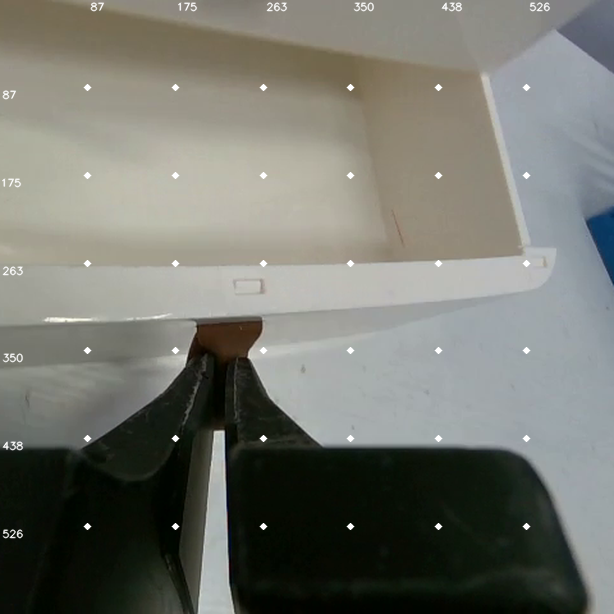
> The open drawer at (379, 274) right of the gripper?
yes
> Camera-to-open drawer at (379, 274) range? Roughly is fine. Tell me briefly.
The depth is 155 millimeters.
